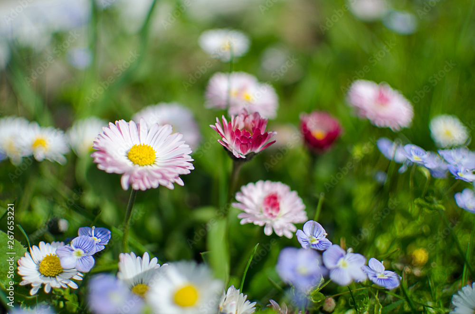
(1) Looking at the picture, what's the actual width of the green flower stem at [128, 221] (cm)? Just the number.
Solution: 0.2
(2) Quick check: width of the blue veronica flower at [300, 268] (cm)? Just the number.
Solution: 1.3
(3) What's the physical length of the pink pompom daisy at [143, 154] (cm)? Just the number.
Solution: 3.1
